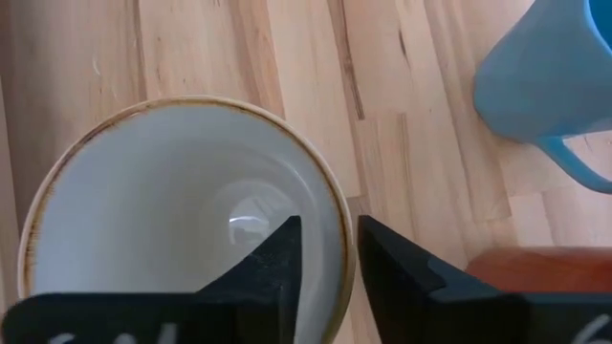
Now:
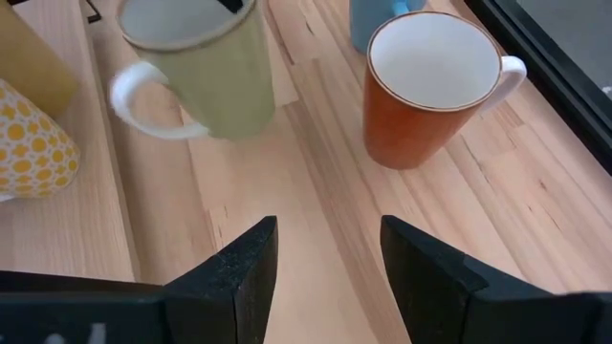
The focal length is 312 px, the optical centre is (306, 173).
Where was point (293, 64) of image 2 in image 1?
[361, 117]
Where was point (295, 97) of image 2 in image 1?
[355, 190]
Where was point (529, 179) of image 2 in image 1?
out of view
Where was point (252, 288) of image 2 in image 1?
on the gripper
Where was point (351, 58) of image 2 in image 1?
[464, 128]
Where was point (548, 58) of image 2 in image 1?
out of view
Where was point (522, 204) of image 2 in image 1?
out of view
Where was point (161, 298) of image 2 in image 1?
on the gripper
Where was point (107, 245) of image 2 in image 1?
out of view
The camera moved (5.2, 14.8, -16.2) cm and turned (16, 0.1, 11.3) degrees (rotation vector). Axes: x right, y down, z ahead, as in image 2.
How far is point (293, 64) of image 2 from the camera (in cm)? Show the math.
Same point in image 1: (361, 117)
Lens distortion: small
With the camera's turn undone = (361, 117) rotated by (-16, -0.1, -11.3) degrees = (356, 195)
Shift in y = 195 - 64 = 131 px
Pixels from centre = 195 - 173 = 22 px
Depth = (focal length × move down - pixels from centre × move ahead) / shift = (312 × 14.8 - 22 × (-16.2)) / 131 = (4617.6 - (-356.4)) / 131 = 4974 / 131 = 38.0 cm
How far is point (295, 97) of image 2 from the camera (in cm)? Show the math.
Same point in image 1: (355, 190)
Lens distortion: small
With the camera's turn undone = (355, 190) rotated by (-16, -0.1, -11.3) degrees = (368, 270)
Shift in y = 270 - 97 = 173 px
Pixels from centre = 270 - 173 = 97 px
Depth = (focal length × move down - pixels from centre × move ahead) / shift = (312 × 14.8 - 97 × (-16.2)) / 173 = (4617.6 - (-1571.4)) / 173 = 6189 / 173 = 35.8 cm
